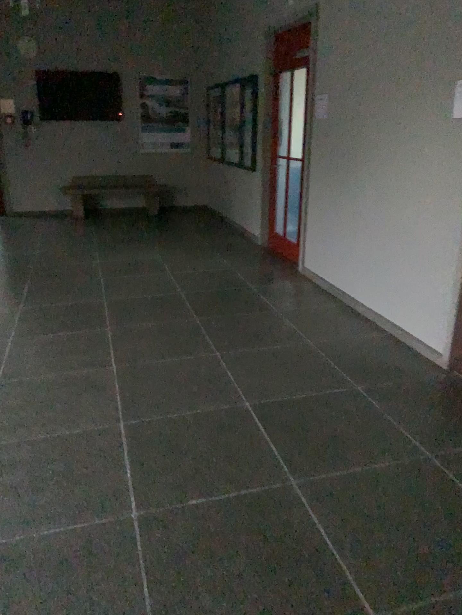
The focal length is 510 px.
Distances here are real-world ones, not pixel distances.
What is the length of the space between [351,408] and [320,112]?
10.1ft

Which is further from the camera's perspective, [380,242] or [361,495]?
[380,242]

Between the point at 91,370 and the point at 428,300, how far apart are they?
2.24 m

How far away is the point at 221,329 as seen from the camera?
12.6 ft

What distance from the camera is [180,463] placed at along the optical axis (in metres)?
2.34

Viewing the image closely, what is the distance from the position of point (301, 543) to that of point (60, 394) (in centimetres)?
166

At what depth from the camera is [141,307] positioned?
14.0 feet

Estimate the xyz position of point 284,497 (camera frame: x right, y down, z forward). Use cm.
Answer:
(23, 82, 213)

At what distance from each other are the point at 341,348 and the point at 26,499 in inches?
85.6

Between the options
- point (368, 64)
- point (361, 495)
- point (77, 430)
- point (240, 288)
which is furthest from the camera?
point (240, 288)

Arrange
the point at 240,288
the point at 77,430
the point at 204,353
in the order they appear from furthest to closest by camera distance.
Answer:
the point at 240,288
the point at 204,353
the point at 77,430

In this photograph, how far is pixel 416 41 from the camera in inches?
129

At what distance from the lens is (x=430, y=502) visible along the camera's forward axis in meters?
2.10

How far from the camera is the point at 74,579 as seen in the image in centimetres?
175

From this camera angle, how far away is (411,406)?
2797 millimetres

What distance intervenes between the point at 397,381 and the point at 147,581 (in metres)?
1.89

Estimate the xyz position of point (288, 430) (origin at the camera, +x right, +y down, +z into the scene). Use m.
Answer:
(0.30, 0.66, 2.59)

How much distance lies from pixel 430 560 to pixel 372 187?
9.16 feet

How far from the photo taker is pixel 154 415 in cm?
272

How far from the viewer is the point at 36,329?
152 inches

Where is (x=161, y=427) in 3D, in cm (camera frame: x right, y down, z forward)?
(-35, 65, 262)

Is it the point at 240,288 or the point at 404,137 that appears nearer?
the point at 404,137
